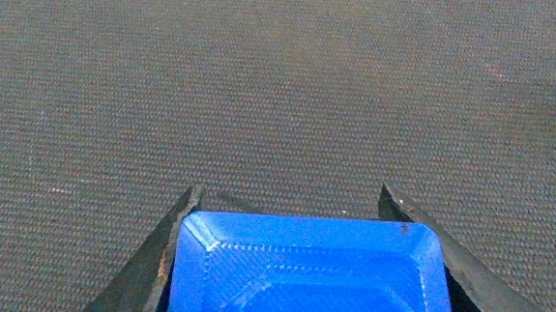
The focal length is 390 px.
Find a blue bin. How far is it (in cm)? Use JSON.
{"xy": [263, 276], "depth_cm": 6.3}
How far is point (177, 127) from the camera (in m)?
0.156
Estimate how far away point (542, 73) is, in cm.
16.9
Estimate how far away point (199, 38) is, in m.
0.181
